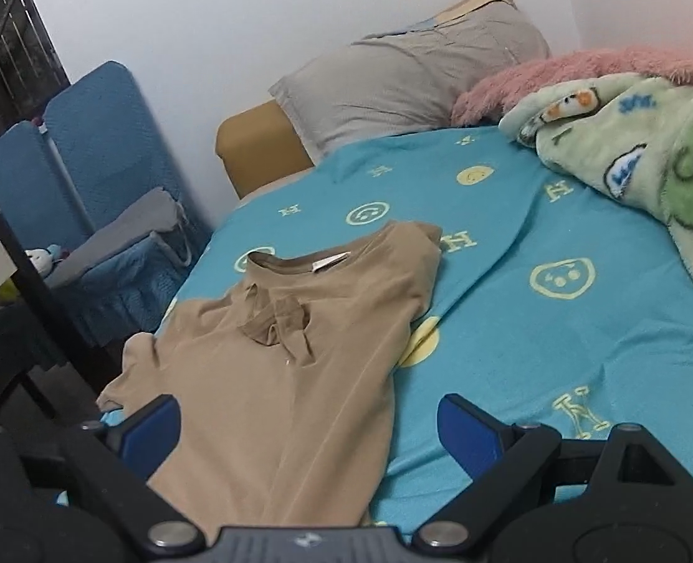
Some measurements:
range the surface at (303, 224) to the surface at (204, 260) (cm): 20.0
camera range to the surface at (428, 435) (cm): 34.8
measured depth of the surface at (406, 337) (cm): 43.1
